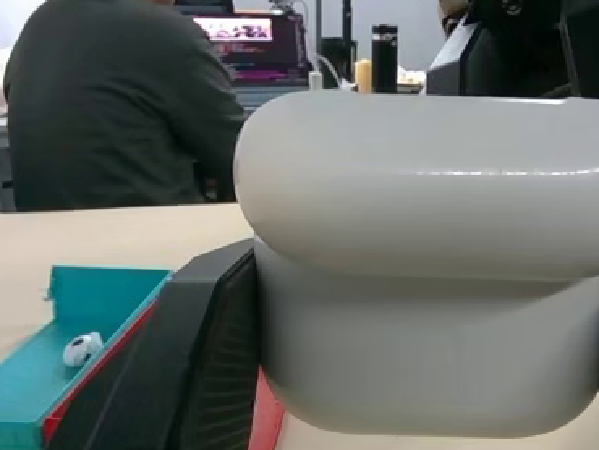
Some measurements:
The direct distance between the spot at (301, 397) and the seated person at (120, 89) works out to 92 cm.
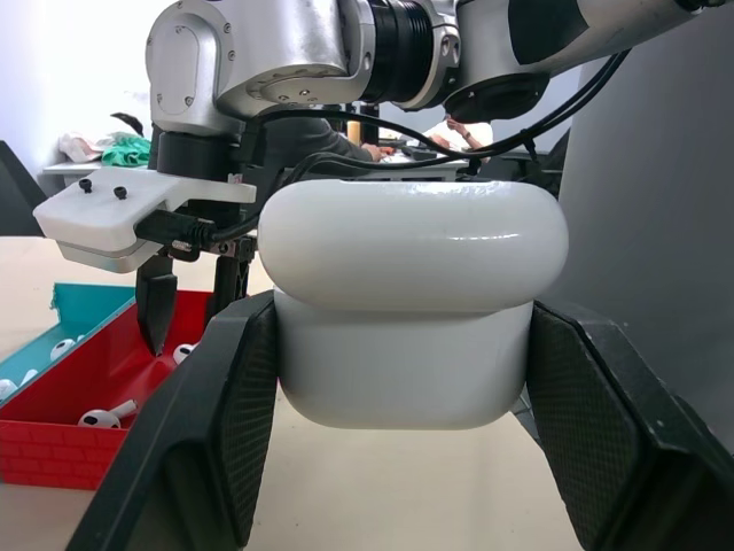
The direct distance between the case at (412, 310) and the spot at (500, 95) works out to 24 cm.
